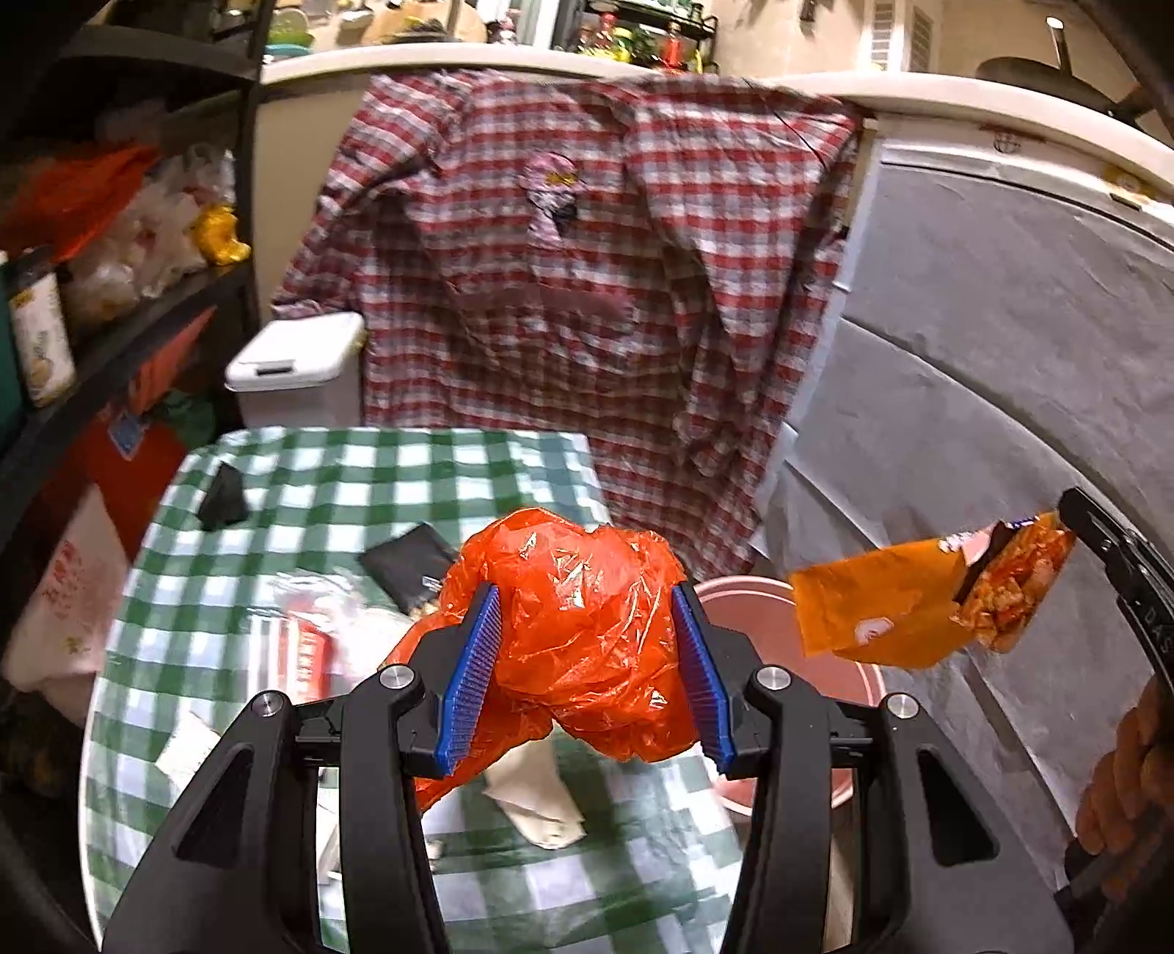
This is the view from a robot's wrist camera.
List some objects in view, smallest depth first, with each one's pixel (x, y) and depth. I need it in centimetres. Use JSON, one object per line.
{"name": "crumpled white tissue", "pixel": [525, 783], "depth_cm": 20.3}
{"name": "clear plastic packaging", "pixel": [315, 636], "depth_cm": 24.6}
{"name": "black plastic scrap", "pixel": [224, 504], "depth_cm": 31.2}
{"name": "black wallet", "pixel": [412, 567], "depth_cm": 33.9}
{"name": "pink plastic basin", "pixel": [762, 609], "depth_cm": 44.1}
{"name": "white plastic bin", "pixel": [303, 372], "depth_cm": 51.8}
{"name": "red plaid shirt", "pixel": [644, 268], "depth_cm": 58.6}

